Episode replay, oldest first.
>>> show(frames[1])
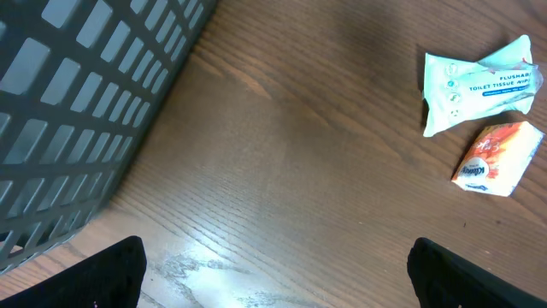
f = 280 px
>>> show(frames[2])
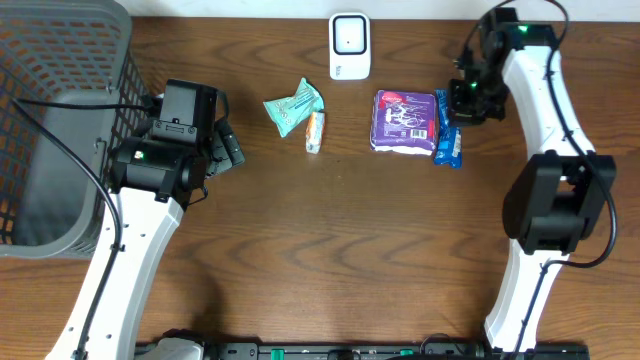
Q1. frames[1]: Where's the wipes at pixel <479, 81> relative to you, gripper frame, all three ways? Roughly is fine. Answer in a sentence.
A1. Expressed in the hand's own frame, the displacement to the wipes at pixel <479, 81> is 20 cm to the right, 2 cm up and 21 cm forward.

